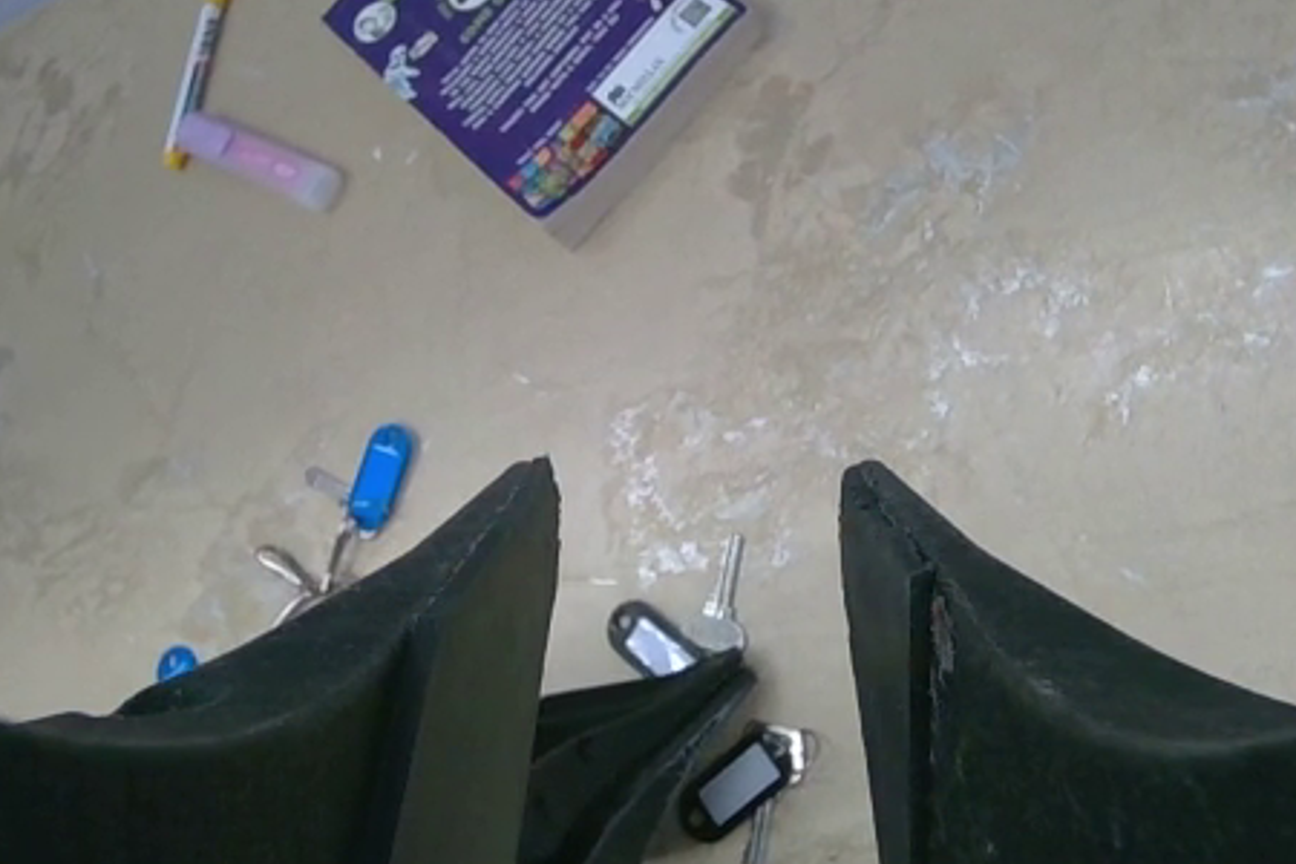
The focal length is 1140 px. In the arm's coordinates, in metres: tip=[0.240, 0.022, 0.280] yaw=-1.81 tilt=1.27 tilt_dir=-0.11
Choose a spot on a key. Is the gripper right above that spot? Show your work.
Key: pixel (718, 629)
Spot straight below the gripper: (1007, 667)
Error right in the picture ≈ -0.105 m
Error up in the picture ≈ 0.019 m
Picture right, in the arm's axes = (cos(yaw), sin(yaw)) = (cos(-1.81), sin(-1.81)) = (-0.237, -0.972)
Picture up, in the arm's axes = (-sin(yaw), cos(yaw)) = (0.972, -0.237)
Move = error right · picture right + error up · picture up = -0.105 · (-0.237, -0.972) + 0.019 · (0.972, -0.237) = (0.043, 0.098) m
New position = tip + move = (0.240, 0.022) + (0.043, 0.098) = (0.283, 0.120) m
Length of the move = √(0.043² + 0.098²) = 0.107 m
Lined up (within 0.02 m)? 0.107 ≥ 0.02, so no
